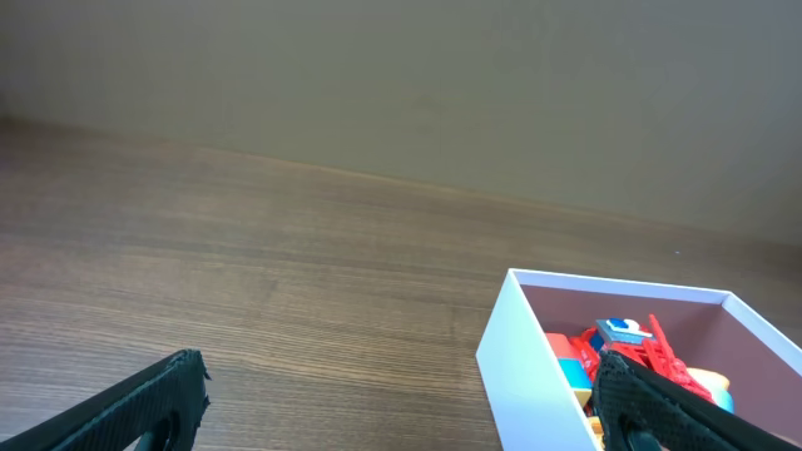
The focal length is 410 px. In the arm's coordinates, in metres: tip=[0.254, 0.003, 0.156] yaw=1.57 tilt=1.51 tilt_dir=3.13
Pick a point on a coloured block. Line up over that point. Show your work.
Coloured block: pixel (560, 338)
Spot straight below the gripper: below the picture
Gap right in the picture ≈ 0.140 m
Gap up in the picture ≈ 0.153 m
Picture right, in the arm's axes = (cos(yaw), sin(yaw)) = (cos(1.57), sin(1.57)) = (0.001, 1.000)
Picture up, in the arm's axes = (-sin(yaw), cos(yaw)) = (-1.000, 0.001)
Move = gap right * picture right + gap up * picture up = 0.140 * (0.001, 1.000) + 0.153 * (-1.000, 0.001) = (-0.153, 0.140) m
Target = tip + move = (0.254, 0.003) + (-0.153, 0.140) = (0.101, 0.143) m
Length of the move = sqrt((-0.153)^2 + 0.140^2) = 0.207 m
Already lined up (within 0.02 m)? 0.207 >= 0.02, so no
